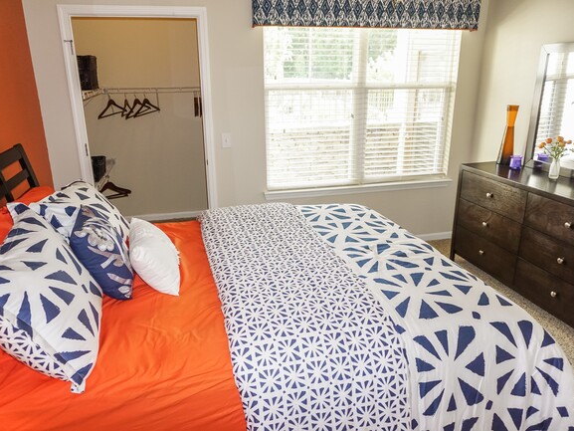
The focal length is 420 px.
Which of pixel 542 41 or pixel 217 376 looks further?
pixel 542 41

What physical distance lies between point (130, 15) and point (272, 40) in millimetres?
1074

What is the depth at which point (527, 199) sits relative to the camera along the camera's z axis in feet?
9.37

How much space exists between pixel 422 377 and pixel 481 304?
42 cm

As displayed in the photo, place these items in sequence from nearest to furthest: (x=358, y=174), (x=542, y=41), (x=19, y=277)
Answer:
(x=19, y=277)
(x=542, y=41)
(x=358, y=174)

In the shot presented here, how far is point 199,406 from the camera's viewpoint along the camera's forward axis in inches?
53.0

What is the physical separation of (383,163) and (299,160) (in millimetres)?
808

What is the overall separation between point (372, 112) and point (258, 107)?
1.05m

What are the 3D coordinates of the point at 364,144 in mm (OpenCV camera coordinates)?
(700, -639, 3833)

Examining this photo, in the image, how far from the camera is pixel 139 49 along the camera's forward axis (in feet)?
14.5

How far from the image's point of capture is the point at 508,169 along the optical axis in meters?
3.28

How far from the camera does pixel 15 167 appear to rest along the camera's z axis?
2.54 metres

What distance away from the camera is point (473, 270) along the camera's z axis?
11.8ft

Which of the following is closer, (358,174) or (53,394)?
(53,394)

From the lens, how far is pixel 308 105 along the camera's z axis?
3.64 m

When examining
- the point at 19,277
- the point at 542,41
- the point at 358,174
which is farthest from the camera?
the point at 358,174

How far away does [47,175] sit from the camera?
10.3 feet

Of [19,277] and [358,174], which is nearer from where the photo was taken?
[19,277]

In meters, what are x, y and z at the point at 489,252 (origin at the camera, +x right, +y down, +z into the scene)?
(1.56, 0.28, 3.28)

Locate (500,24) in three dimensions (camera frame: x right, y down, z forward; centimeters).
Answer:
(179, -160, 359)

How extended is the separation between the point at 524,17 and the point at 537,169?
3.98 ft

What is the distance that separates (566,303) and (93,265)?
2.71m

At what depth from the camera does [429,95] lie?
3.88 meters
